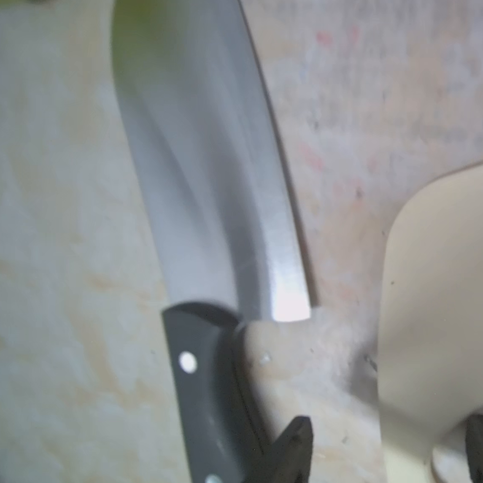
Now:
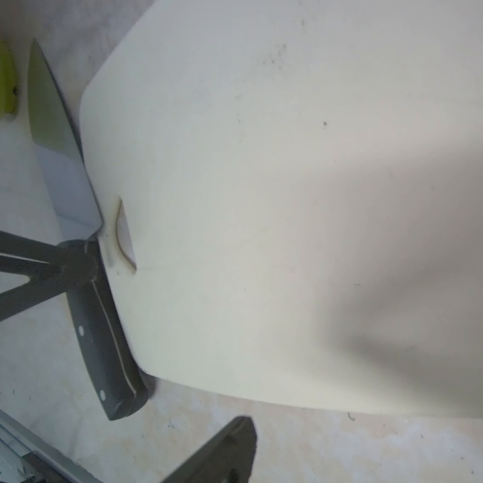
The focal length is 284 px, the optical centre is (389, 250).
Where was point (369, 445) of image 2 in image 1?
out of view
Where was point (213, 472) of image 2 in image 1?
on the gripper
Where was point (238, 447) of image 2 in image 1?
on the gripper
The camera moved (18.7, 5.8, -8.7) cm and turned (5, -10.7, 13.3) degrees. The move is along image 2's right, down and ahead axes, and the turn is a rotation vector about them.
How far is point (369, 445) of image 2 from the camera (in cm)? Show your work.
Same point in image 1: out of view, so can't triangulate
Depth ≈ 12.5 cm
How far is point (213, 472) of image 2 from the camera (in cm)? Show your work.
Same point in image 1: it moves with the camera, so can't triangulate
Depth ≈ 7.0 cm
